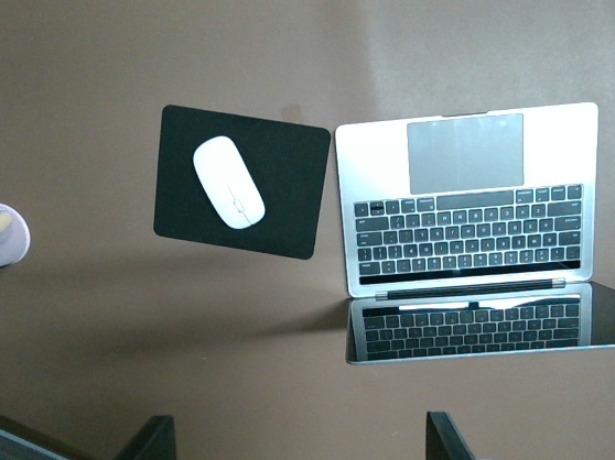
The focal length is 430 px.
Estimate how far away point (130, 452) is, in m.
0.122
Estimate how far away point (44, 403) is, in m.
0.599
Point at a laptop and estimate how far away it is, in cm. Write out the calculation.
Position in the image: (466, 210)
Edge pixels: (344, 244), (593, 223)
Span in the image = √((593 - 344)² + (244 - 223)²) = 250 px
Real span ≈ 30.3 cm
Depth = focal length · real span / span in the image = 430 · 30.3 / 250 = 52.1 cm
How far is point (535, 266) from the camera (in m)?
0.526
